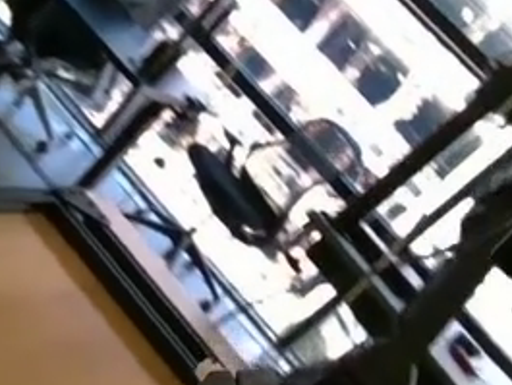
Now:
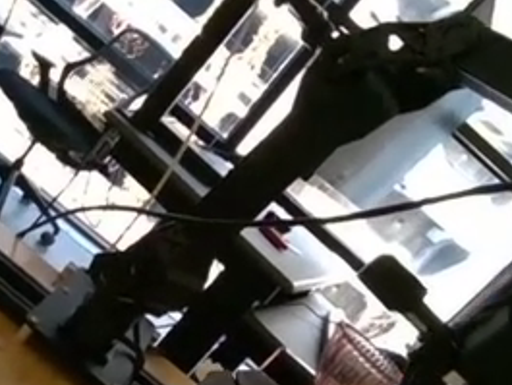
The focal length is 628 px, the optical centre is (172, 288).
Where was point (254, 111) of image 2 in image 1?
[437, 212]
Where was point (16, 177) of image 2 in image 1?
[187, 243]
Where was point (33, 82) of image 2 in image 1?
[220, 157]
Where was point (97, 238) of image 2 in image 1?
[254, 315]
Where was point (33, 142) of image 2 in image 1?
[210, 214]
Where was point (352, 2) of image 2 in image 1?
out of view
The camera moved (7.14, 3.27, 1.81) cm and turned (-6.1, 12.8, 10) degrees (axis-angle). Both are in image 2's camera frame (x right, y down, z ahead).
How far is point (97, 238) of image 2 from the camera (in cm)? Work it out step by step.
Match in image 1: (254, 315)
Lens distortion: small
With the camera's turn undone = (254, 315) rotated by (6.1, -12.8, -10) degrees = (111, 246)
Shift in x = 111 - 97 = 14 px
Pixels from centre = 111 - 172 = -61 px
Depth = (focal length * move right - pixels from centre * move ahead) / shift = (628 * 7.14 - (-61) * 1.81) / 14 = (4483.92 - (-110.41)) / 14 = 4594.33 / 14 = 328.2 cm
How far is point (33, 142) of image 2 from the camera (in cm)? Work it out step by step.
Match in image 1: (210, 214)
Lens distortion: small
With the camera's turn undone = (210, 214) rotated by (6.1, -12.8, -10) degrees = (49, 150)
Shift in x = 49 - 33 = 16 px
Pixels from centre = 49 - 172 = -123 px
Depth = (focal length * move right - pixels from centre * move ahead) / shift = (628 * 7.14 - (-123) * 1.81) / 16 = (4483.92 - (-222.63)) / 16 = 4706.55 / 16 = 294.2 cm
